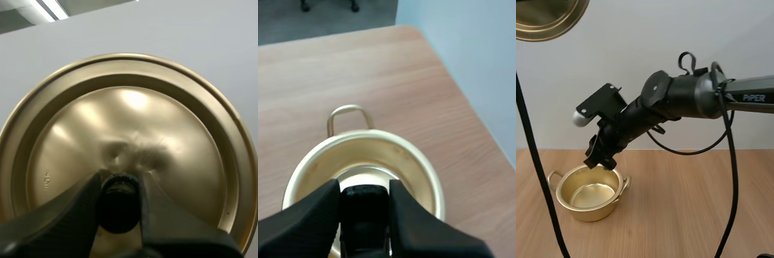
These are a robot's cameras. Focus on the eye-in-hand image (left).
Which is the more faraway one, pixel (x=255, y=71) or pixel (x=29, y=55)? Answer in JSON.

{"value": "pixel (x=29, y=55)"}

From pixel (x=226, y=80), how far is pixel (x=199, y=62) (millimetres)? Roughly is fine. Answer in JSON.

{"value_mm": 71}

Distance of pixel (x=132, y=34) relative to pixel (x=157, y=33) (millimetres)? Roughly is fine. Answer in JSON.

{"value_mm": 58}

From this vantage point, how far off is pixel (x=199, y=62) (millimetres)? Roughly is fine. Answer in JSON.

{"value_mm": 458}

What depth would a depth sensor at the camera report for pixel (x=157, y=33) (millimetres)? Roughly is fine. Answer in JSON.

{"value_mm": 484}

